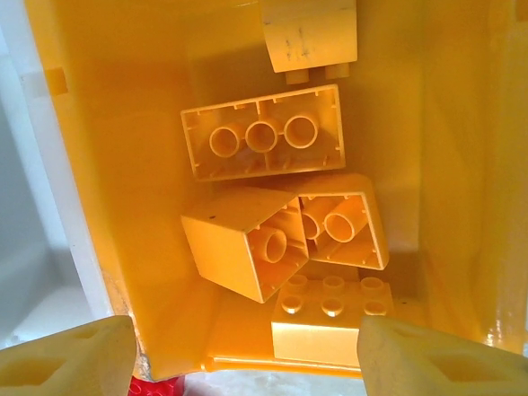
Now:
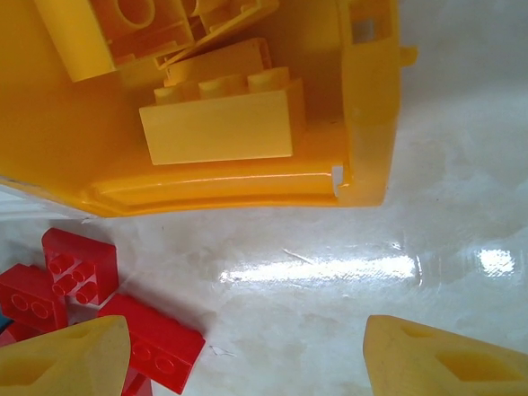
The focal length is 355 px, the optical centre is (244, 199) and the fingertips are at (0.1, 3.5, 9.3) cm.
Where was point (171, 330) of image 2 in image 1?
out of view
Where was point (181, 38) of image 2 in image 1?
[301, 257]
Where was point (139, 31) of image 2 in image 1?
[275, 264]
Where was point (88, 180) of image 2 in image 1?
[204, 348]
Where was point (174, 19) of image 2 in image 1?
[297, 244]
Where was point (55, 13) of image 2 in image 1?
[206, 243]
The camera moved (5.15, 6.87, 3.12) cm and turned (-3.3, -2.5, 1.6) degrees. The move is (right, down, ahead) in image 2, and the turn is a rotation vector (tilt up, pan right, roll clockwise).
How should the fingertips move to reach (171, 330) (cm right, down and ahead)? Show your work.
Match in image 1: out of view, so can't triangulate
Depth by eye ≈ 21.0 cm
Right of the camera = (x - centre x) × depth / focal length = (171 - 244) × 21.0 / 355 = -4.3 cm
Down from the camera = (y - centre y) × depth / focal length = (330 - 199) × 21.0 / 355 = 7.7 cm
From the fingertips = (right, down, depth) - fingertips = (-4.3, 7.7, 21.0) - (0.1, 3.5, 9.3) = (-4.4, 4.2, 11.7) cm
Between the fingers? no
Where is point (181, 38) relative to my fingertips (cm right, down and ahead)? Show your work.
Match in image 1: (301, 257)
Lens distortion: small
Without the rotation = (301, 257) rotated by (3.3, 2.5, -1.6) degrees = (318, 235)
Shift in y = 235 - 38 = 197 px
Pixels from centre = 235 - 199 = 36 px
Depth = (focal length × move down - pixels from centre × move ahead) / shift = (355 × 6.87 - 36 × 3.12) / 197 = (2438.85 - 112.32) / 197 = 2326.53 / 197 = 11.8 cm
Right of the camera = (x - centre x) × depth / focal length = (181 - 244) × 11.8 / 355 = -2.1 cm
Down from the camera = (y - centre y) × depth / focal length = (38 - 199) × 11.8 / 355 = -5.4 cm
From the fingertips = (right, down, depth) - fingertips = (-2.1, -5.4, 11.8) - (0.1, 3.5, 9.3) = (-2.2, -8.9, 2.5) cm
Between the fingers? no
